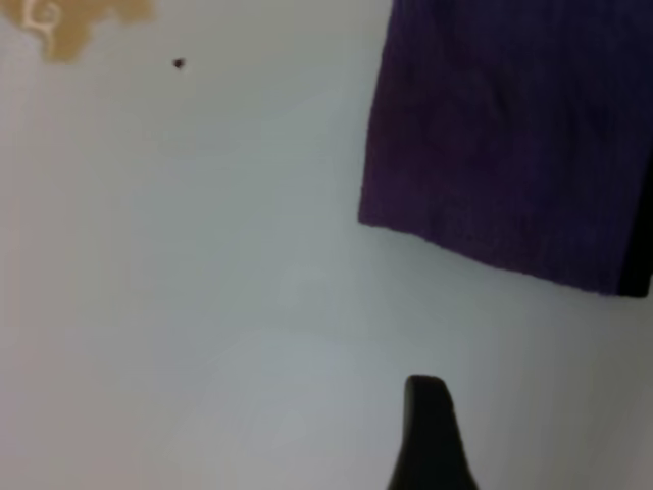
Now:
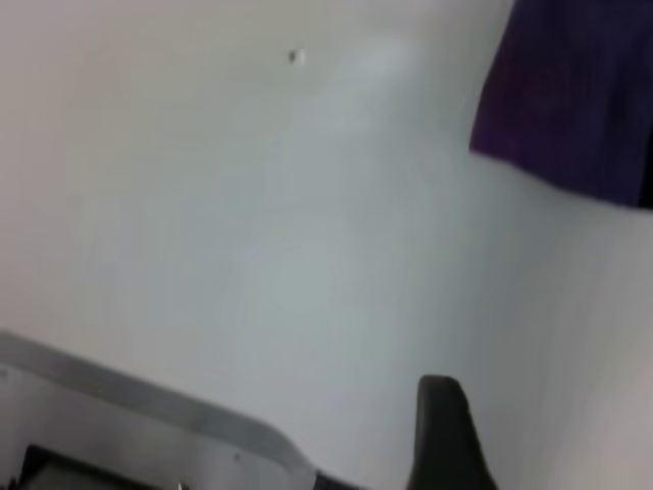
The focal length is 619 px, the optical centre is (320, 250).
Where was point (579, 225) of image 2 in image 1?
[593, 304]
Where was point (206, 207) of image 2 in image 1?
[69, 286]
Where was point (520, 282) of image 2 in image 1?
[515, 388]
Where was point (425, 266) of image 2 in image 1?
[378, 366]
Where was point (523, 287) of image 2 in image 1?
[520, 396]
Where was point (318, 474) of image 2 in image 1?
out of view
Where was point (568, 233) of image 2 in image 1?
[579, 316]
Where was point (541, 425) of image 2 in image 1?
out of view
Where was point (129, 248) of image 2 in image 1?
out of view
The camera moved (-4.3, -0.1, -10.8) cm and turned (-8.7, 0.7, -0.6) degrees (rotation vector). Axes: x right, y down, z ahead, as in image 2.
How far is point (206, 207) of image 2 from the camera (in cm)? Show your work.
Match in image 1: (69, 286)
Lens distortion: small
Corrected for the turn = (69, 286) rotated by (8.7, -0.7, 0.6) degrees = (59, 189)
Parallax in x = 59 − 206 = -147 px
Pixels from centre = 59 − 320 = -261 px
Depth = (focal length × move right − pixels from centre × move ahead) / parallax = (619 × (-4.3) − (-261) × (-10.8)) / (-147) = (-2661.7 − 2818.8) / (-147) = -5480.5 / (-147) = 37.3 cm
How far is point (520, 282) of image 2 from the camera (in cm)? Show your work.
Match in image 1: (515, 388)
Lens distortion: small
Corrected for the turn = (515, 388) rotated by (8.7, -0.7, 0.6) degrees = (502, 293)
Parallax in x = 502 − 520 = -18 px
Pixels from centre = 502 − 320 = 182 px
Depth = (focal length × move right − pixels from centre × move ahead) / parallax = (619 × (-4.3) − 182 × (-10.8)) / (-18) = (-2661.7 − (-1965.6)) / (-18) = -696.1 / (-18) = 38.7 cm
